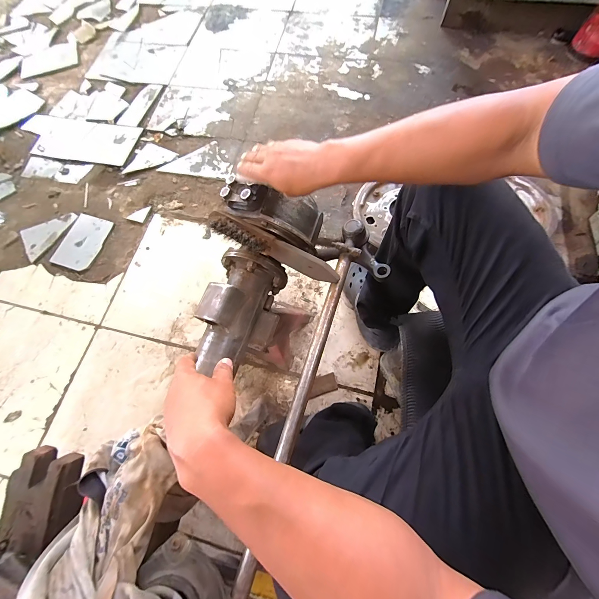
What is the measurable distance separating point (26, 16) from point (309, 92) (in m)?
1.314

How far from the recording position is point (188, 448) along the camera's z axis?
22.6 cm

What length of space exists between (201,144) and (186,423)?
1.037 m

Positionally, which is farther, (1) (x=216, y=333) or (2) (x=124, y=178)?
(2) (x=124, y=178)

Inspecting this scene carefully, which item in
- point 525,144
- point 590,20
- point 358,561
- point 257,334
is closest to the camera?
point 358,561

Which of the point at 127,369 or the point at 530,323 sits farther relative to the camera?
the point at 127,369

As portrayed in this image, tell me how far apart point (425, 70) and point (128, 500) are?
1.486 metres

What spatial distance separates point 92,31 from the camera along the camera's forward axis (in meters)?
1.192

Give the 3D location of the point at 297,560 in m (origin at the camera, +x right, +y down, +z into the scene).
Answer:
(-0.001, 0.180, 0.192)

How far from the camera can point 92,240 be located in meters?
0.865

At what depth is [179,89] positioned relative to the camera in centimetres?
109.1

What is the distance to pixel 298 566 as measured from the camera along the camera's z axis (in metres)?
0.192

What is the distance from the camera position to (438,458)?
30.5cm

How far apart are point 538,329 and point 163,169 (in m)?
1.100

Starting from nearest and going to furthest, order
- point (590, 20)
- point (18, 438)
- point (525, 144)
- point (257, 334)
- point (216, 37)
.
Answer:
point (525, 144) < point (257, 334) < point (18, 438) < point (590, 20) < point (216, 37)

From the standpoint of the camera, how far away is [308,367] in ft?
1.342

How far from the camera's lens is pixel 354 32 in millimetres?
1172

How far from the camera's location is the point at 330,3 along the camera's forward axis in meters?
1.214

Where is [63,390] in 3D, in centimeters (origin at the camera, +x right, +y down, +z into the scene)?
(-61.5, 23.7, 72.6)

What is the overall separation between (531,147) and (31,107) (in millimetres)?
1566

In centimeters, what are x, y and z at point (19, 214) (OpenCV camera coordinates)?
(-90.5, -27.4, 89.7)

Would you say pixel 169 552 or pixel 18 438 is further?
pixel 18 438

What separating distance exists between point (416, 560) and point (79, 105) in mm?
1556
